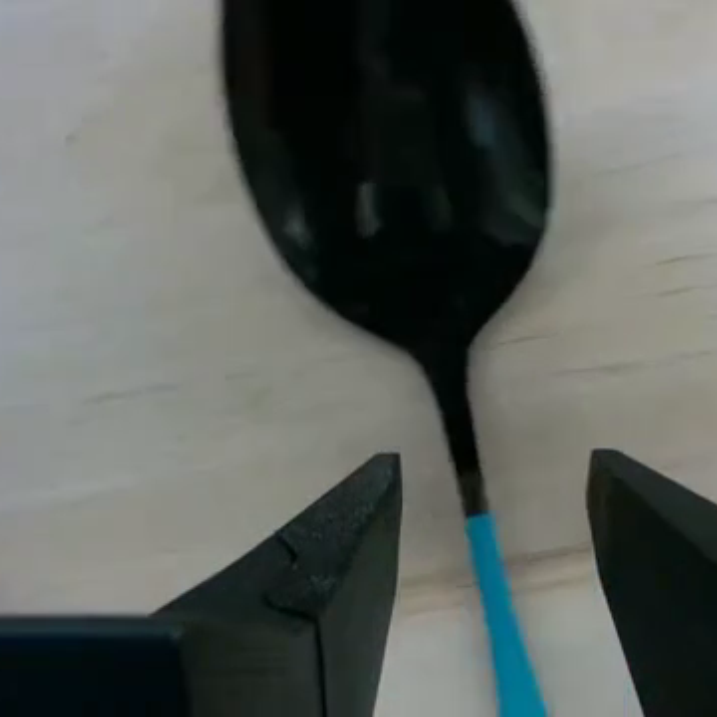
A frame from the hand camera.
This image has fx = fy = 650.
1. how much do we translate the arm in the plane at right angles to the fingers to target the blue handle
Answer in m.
0.005 m to the right and 0.047 m down
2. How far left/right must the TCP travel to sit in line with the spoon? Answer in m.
0.017 m to the left
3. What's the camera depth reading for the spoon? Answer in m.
around 0.093 m
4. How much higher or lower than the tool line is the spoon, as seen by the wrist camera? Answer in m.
0.056 m up
